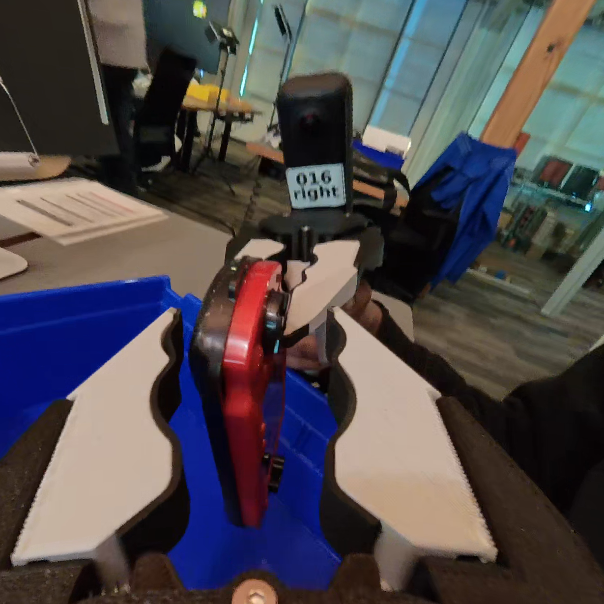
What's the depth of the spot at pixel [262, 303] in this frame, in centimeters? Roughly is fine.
13 centimeters

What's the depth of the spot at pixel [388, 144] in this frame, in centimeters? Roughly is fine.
270 centimeters

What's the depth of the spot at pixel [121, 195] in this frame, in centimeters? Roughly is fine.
83 centimeters

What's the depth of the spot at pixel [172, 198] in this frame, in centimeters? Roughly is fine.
333 centimeters

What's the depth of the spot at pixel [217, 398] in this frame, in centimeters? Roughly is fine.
12 centimeters

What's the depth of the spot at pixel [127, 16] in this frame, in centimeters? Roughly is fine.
130 centimeters

